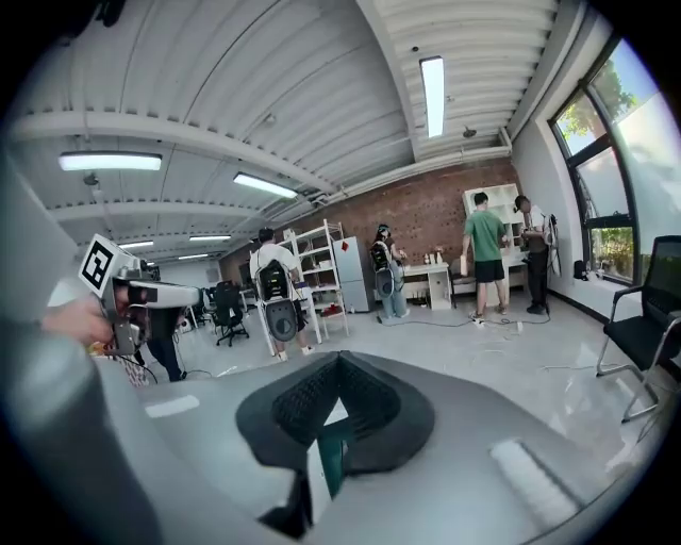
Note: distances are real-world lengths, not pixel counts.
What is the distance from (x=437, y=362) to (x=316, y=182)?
10.812 ft

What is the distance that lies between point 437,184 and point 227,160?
3.501 m

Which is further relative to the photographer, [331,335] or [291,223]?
[291,223]

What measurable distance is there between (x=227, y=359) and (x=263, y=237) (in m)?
1.946

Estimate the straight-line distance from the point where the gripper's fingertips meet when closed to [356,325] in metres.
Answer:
2.647

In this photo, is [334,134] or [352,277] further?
[352,277]

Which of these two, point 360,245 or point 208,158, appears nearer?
point 208,158

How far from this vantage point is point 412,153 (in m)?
2.456

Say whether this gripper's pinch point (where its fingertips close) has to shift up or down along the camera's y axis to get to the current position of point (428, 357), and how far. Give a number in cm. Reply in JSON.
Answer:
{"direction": "down", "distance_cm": 80.7}

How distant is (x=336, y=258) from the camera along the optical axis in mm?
3126

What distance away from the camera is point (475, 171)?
2138 millimetres

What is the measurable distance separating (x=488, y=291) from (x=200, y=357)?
4774 mm

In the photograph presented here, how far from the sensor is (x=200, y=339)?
2850 mm

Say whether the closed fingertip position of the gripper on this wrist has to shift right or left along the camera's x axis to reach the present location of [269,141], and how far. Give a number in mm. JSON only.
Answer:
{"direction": "left", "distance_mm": 907}

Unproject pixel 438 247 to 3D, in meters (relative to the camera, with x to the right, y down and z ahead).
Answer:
(1.853, -0.453, 2.713)

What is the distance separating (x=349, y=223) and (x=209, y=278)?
5.632 metres

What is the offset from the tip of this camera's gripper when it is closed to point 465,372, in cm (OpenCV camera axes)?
(106.3, 79.2, 90.6)

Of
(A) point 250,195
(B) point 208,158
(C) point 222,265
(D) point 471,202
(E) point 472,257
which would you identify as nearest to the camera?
(B) point 208,158

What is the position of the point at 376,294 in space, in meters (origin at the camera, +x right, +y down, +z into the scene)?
(0.785, 0.494, 3.419)

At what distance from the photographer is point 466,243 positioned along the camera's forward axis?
163.2 centimetres

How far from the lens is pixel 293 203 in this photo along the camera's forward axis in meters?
3.417

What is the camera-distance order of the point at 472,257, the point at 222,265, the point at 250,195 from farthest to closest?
1. the point at 222,265
2. the point at 250,195
3. the point at 472,257

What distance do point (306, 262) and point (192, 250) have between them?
437.5cm

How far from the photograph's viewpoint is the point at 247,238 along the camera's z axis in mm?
4948

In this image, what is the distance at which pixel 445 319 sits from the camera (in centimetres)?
201.7

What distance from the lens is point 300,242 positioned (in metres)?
3.944

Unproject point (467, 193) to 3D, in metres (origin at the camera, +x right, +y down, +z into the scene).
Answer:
(2.115, -1.302, 2.087)
